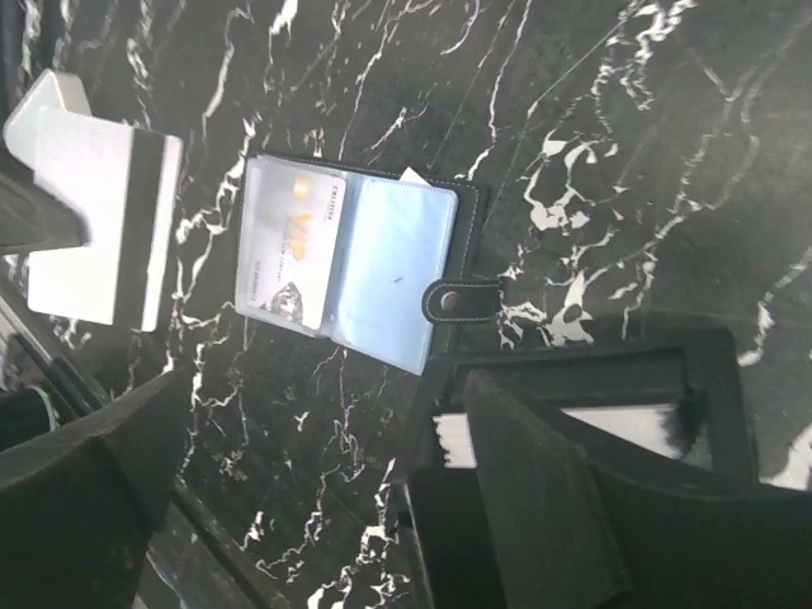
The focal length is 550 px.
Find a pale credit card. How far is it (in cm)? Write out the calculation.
Pixel: (291, 218)
Opposite edges: (273, 313), (299, 165)
Size in the image = √((299 - 273)² + (313 - 165)²) = 150 px
Actual size ≈ 8.6 cm
Depth = focal length · actual size / size in the image = 550 · 8.6 / 150 = 31.5 cm
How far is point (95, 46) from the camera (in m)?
0.427
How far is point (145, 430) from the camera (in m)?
0.112
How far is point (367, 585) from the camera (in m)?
0.341
